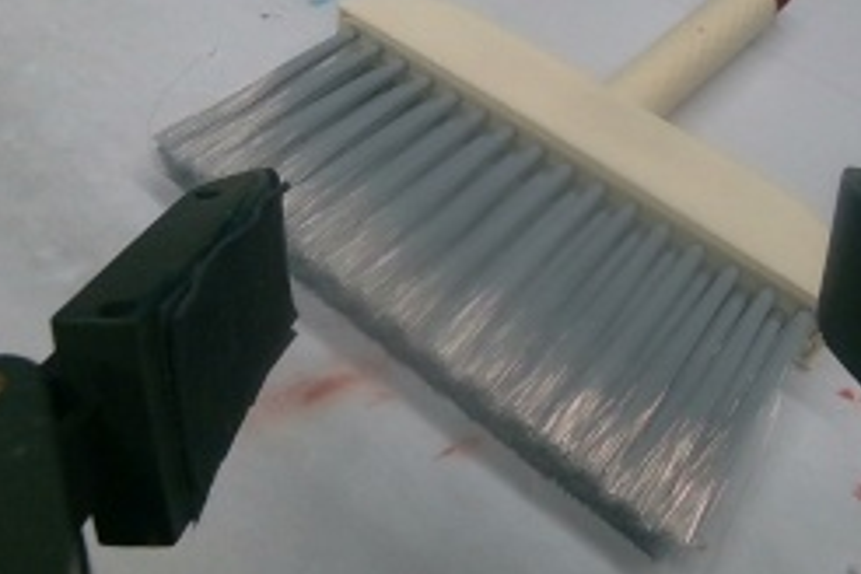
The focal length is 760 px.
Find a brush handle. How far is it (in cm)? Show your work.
Pixel: (701, 43)
Endpoints: (688, 17), (726, 62)
Size in pixels = √((726 - 688)² + (62 - 17)²) = 59 px
Physical size ≈ 2.0 cm
Depth = focal length · physical size / size in pixels = 760 · 2.0 / 59 = 25.8 cm
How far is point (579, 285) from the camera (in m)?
0.177
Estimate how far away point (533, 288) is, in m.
0.174
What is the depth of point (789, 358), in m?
0.175
